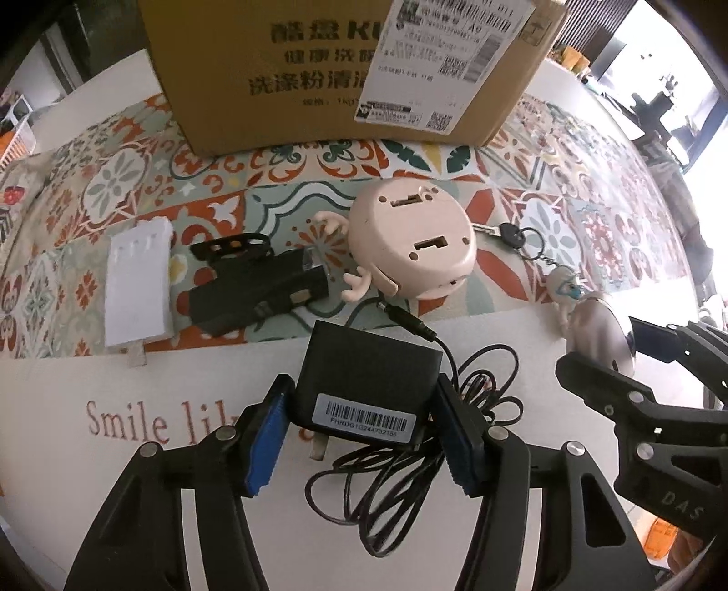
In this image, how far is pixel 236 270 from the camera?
125mm

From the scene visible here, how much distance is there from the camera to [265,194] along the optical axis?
0.537 feet

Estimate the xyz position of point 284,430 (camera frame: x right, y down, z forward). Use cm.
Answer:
(-2.8, 4.5, 9.4)

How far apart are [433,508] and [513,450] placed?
10.5cm

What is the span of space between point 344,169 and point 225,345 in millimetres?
137

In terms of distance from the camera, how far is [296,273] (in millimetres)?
125

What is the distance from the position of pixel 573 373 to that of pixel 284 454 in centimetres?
15.1

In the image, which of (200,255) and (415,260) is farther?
(200,255)

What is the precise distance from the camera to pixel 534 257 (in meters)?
0.18

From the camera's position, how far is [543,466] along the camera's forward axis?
61 mm

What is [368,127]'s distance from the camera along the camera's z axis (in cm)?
16.8

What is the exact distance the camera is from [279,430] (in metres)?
0.09

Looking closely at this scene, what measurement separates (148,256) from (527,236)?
0.859 ft

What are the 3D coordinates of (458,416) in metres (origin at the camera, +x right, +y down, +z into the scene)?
(0.033, 0.036, 0.085)

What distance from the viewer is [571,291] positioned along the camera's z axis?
150mm

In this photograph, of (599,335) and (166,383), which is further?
(166,383)

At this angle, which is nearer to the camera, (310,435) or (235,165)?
(310,435)
